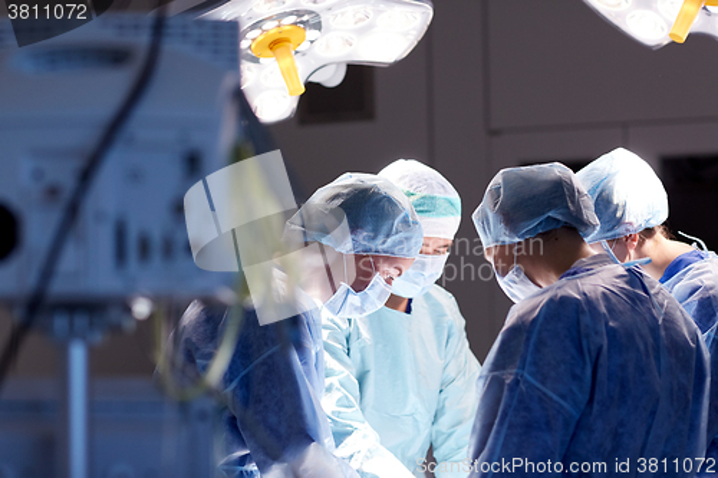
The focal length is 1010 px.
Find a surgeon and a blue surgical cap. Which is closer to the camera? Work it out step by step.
Surgeon: at (579, 345), depth ≈ 189.6 cm
Blue surgical cap: at (359, 217), depth ≈ 223.5 cm
Compare the depths: 189.6 < 223.5
Closer to the camera: surgeon
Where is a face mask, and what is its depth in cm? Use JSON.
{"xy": [361, 299], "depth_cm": 228.7}
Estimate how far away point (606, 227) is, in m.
2.382
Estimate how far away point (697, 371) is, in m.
1.966
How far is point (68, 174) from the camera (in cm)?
142.2
